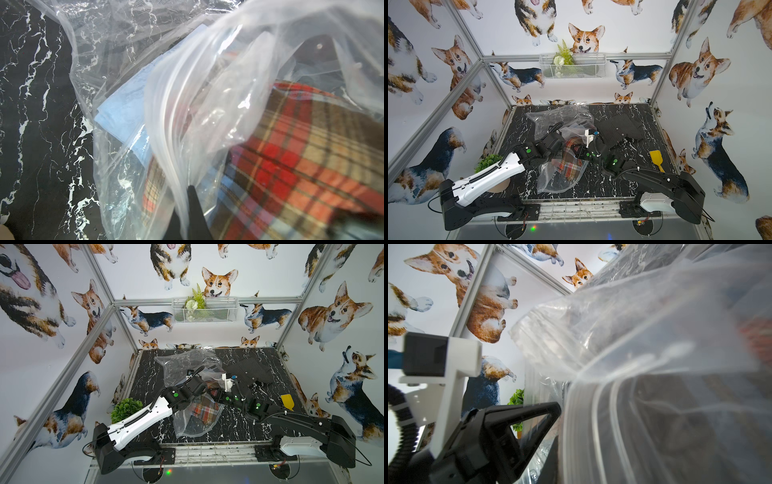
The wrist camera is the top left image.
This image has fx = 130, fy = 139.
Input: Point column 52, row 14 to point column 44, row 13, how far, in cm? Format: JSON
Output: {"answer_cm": 2.0}
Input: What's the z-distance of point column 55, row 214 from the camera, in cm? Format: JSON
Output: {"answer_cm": 24.9}
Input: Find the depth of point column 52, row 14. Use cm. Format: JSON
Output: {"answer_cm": 33.8}
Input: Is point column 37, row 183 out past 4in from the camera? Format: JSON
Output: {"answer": true}
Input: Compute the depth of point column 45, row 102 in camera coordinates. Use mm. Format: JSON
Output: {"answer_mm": 290}
